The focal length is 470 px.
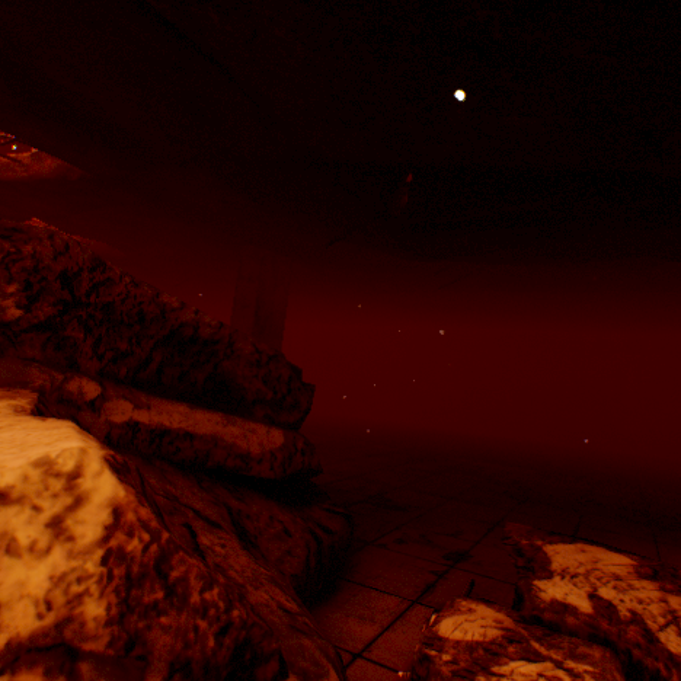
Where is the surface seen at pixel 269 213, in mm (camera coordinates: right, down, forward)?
(-647, -1217, 4349)

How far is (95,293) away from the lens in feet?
6.09

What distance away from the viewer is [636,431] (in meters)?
10.0

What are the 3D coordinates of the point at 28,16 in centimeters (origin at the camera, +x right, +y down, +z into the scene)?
(-138, -145, 206)

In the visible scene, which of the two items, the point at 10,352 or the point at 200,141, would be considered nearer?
the point at 10,352

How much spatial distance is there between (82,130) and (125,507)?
3.31 meters

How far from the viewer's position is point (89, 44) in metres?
2.16

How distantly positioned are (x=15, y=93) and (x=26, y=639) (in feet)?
10.8

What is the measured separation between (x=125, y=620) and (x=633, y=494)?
6.11m

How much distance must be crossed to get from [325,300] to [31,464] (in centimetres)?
940

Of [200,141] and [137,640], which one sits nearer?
[137,640]

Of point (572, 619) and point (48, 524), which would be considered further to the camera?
point (572, 619)

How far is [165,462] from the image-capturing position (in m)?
1.86

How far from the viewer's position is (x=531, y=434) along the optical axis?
11164 mm

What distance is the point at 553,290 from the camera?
661 cm

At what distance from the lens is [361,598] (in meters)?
2.34

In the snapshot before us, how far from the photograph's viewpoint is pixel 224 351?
2.34m

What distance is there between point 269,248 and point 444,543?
402 centimetres

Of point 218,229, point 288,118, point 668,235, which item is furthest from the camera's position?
point 218,229

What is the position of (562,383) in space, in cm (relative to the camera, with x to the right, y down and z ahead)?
(536, 99, 1091)

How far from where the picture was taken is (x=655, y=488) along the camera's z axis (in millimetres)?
5919

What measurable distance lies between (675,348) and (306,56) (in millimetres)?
11095

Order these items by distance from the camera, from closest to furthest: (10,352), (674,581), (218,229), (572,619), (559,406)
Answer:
(572,619) < (674,581) < (10,352) < (218,229) < (559,406)
